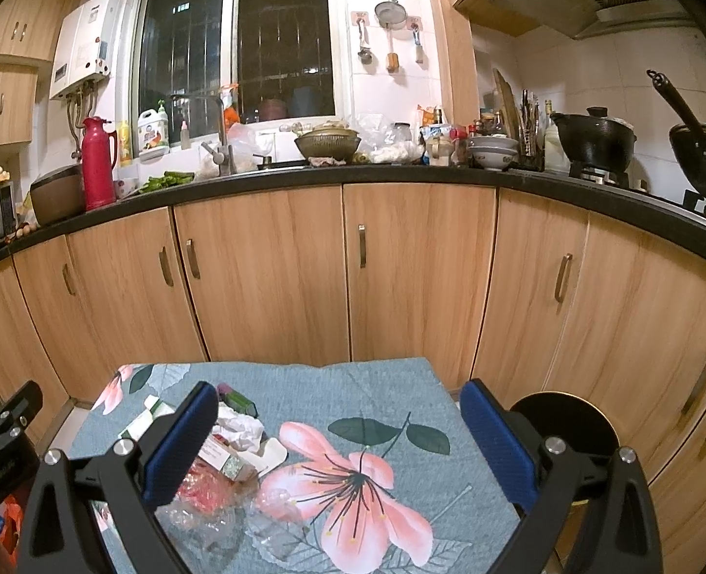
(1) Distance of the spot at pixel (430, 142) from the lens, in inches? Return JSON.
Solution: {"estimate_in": 34.3}
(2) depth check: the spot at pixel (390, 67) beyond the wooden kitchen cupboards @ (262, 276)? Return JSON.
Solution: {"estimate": true}
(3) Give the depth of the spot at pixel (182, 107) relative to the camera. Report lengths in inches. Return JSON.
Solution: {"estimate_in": 40.4}
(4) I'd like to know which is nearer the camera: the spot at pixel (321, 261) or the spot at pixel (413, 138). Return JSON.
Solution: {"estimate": "spot at pixel (321, 261)"}
